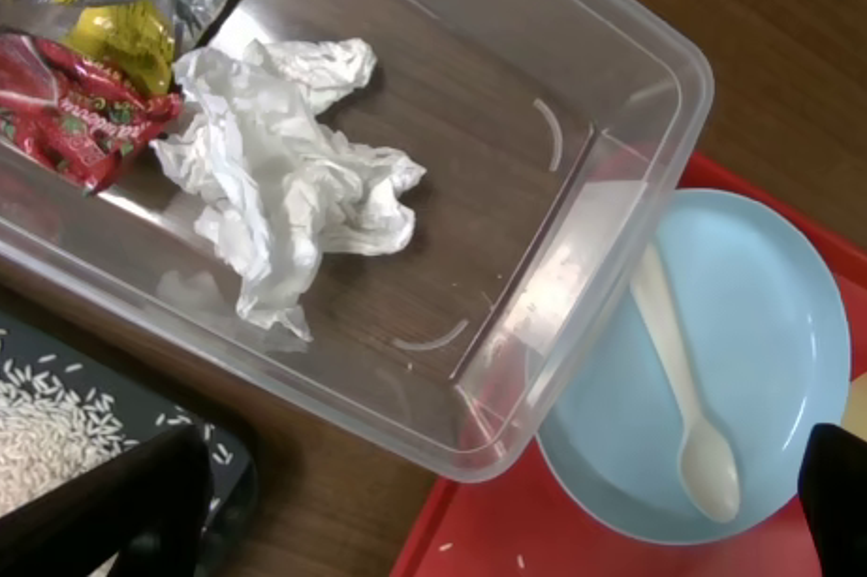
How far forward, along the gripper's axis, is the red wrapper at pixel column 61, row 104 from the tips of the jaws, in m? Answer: 0.186 m more.
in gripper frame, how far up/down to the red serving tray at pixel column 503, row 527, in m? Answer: Move the gripper 0.202 m down.
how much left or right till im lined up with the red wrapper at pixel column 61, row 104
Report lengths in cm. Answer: That's 19.2 cm left.
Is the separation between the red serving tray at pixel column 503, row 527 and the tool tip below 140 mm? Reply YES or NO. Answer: NO
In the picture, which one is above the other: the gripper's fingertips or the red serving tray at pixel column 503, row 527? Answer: In the picture, the gripper's fingertips are above the red serving tray at pixel column 503, row 527.
